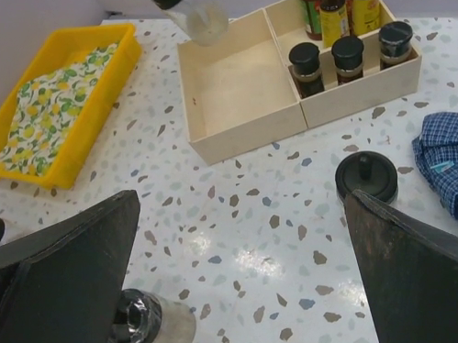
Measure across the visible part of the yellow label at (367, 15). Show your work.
True size ≈ 3.8 cm
Opposite edges: (352, 15), (379, 15)
Size in pixels = 379 - 352 = 27 px
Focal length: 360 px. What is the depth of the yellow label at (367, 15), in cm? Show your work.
Distance from the camera = focal length · true size / size in pixels = 360 · 3.8 / 27 = 50.7 cm
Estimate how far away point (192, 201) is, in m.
0.555
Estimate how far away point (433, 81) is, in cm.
52.5
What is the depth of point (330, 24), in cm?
53.0
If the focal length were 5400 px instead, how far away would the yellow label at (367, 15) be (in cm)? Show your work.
Distance from the camera = focal length · true size / size in pixels = 5400 · 3.8 / 27 = 760.0 cm
